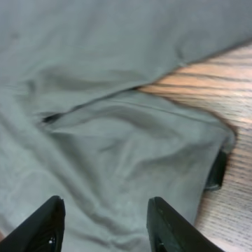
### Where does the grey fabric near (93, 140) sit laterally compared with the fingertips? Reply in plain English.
1.4cm to the left to line up with the grey fabric near (93, 140).

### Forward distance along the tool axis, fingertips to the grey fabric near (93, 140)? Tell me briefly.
About 15.0cm along the axis.

